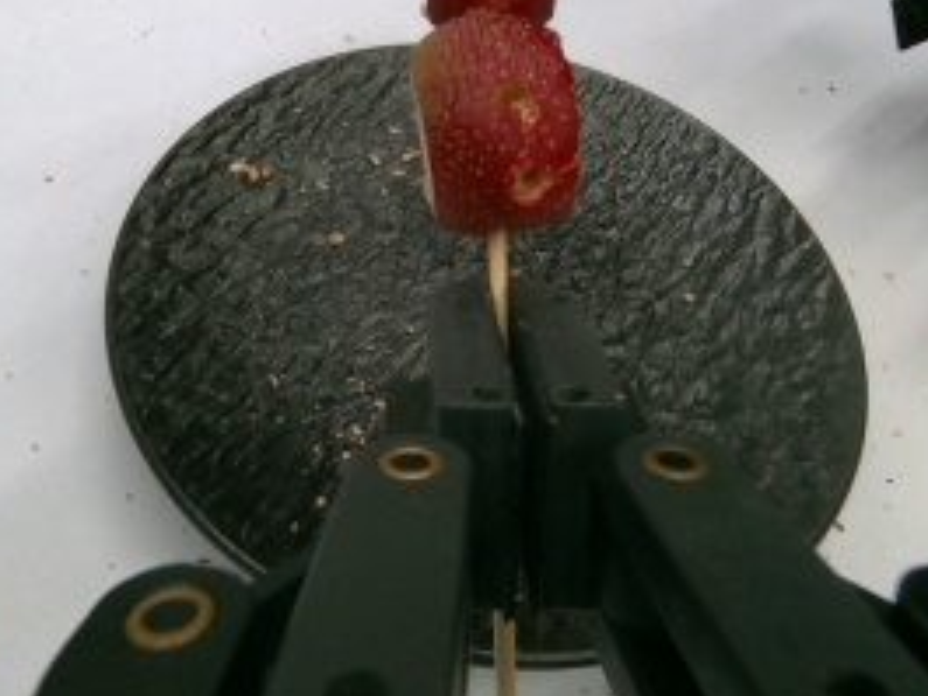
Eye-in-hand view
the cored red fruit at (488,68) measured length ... 0.028 meters.
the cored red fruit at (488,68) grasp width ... 0.019 meters.
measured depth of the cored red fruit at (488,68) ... 0.091 meters.
